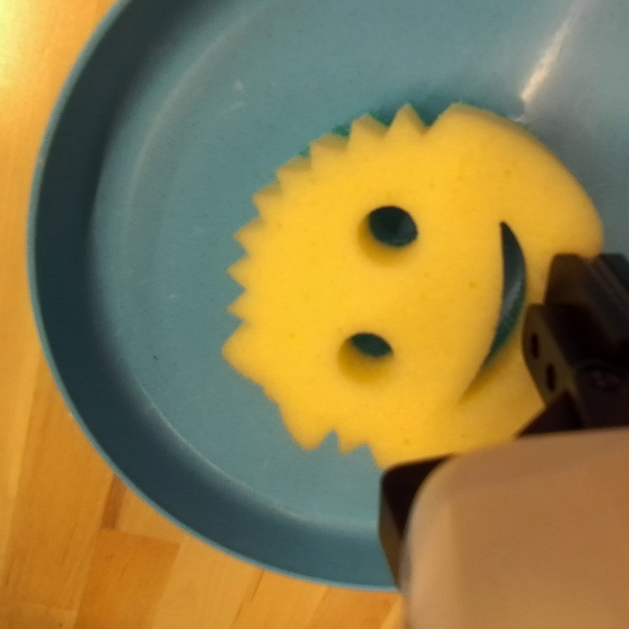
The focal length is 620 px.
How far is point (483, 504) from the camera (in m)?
0.071
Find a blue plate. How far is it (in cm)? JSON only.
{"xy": [66, 292], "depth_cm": 19.5}
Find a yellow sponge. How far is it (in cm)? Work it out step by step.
Location: (436, 285)
Opposite edges: (342, 451), (468, 105)
Size in pixels = √((468 - 342)² + (451 - 105)²) = 368 px
Physical size ≈ 9.9 cm
Distance = focal length × physical size / size in pixels = 620 × 9.9 / 368 = 16.7 cm
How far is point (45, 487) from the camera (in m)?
0.253
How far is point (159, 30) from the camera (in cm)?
16.5
